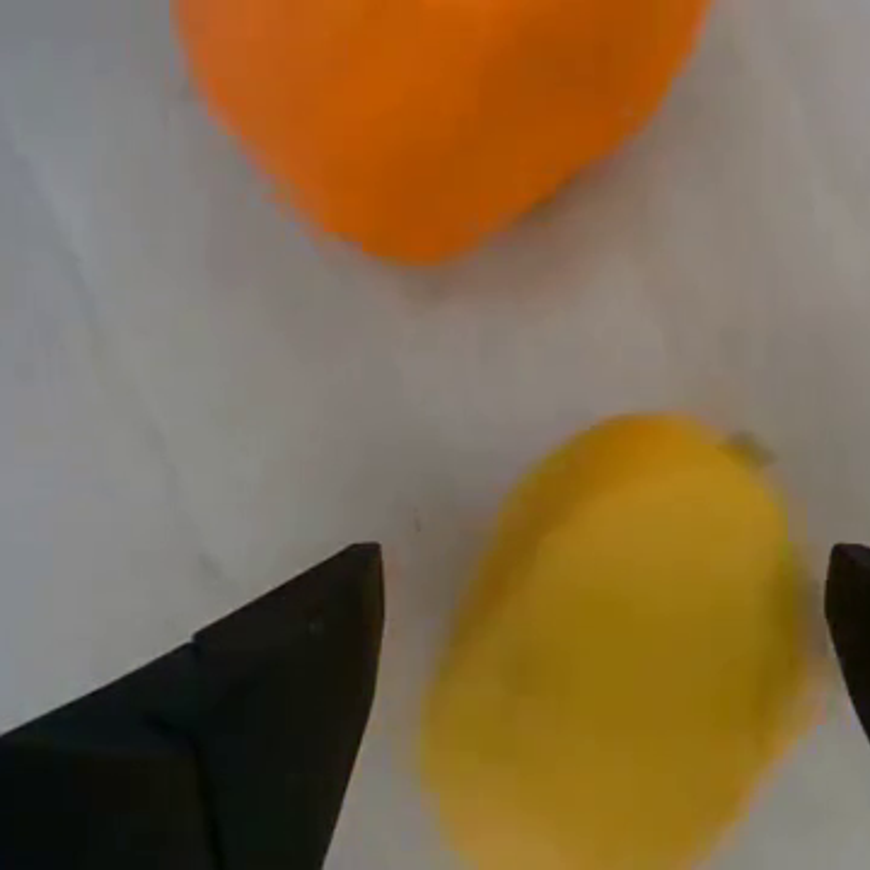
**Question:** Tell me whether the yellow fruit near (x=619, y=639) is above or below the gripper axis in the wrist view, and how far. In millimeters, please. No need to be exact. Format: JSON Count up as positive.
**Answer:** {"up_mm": -6}

